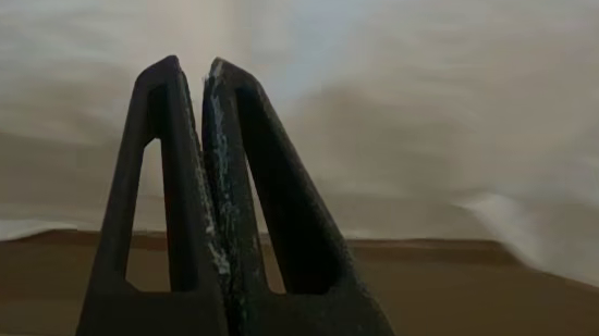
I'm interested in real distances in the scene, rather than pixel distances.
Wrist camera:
Quick check: how far is pixel (513, 88) from pixel (437, 46)? Roughly is fine.
I get 2 inches.
Need to know how much deeper pixel (483, 333) is than pixel (440, 251). Roughly is fine.
7 inches, approximately.
Find the depth of pixel (382, 218). Roughly is fine.
I'd estimate 21 inches.
